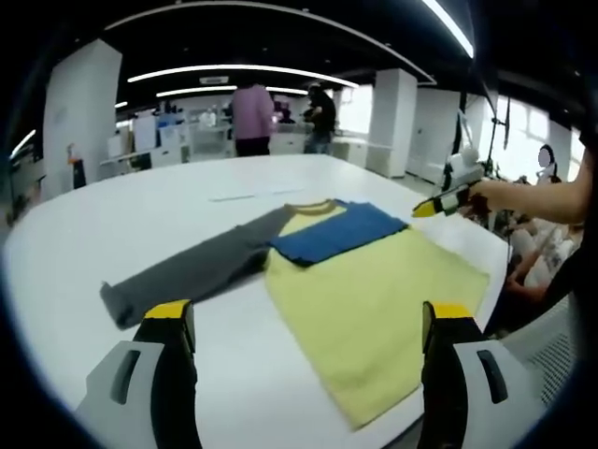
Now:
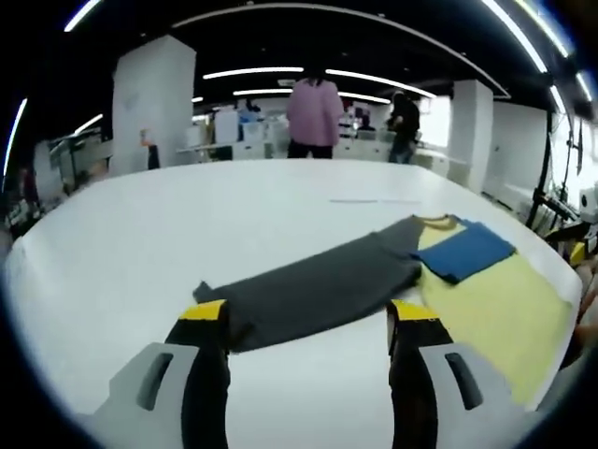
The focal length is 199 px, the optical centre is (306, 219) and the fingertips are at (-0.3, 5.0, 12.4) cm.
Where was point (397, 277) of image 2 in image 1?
[238, 264]
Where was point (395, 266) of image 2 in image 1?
[242, 254]
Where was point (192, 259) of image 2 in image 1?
[101, 267]
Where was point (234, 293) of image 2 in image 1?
[125, 287]
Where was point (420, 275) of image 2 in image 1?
[265, 260]
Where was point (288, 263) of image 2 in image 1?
[163, 260]
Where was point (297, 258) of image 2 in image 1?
[170, 255]
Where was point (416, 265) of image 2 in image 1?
[261, 251]
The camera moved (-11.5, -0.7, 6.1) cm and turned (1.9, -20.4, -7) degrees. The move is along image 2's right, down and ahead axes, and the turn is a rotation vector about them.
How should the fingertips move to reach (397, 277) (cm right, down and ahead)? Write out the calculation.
Match in image 1: (238, 264)
Lens distortion: too large to triangulate
Depth ~ 22.6 cm
Right of the camera ~ 11.5 cm
Down from the camera ~ 7.3 cm
Offset = (right, down, depth) - fingertips = (11.5, 7.3, 22.6) - (-0.3, 5.0, 12.4) = (11.8, 2.3, 10.2) cm
Between the fingers? no
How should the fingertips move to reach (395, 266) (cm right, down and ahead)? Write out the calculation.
Match in image 1: (242, 254)
Lens distortion: too large to triangulate
Depth ~ 25.5 cm
Right of the camera ~ 12.5 cm
Down from the camera ~ 6.5 cm
Offset = (right, down, depth) - fingertips = (12.5, 6.5, 25.5) - (-0.3, 5.0, 12.4) = (12.8, 1.5, 13.1) cm
Between the fingers? no
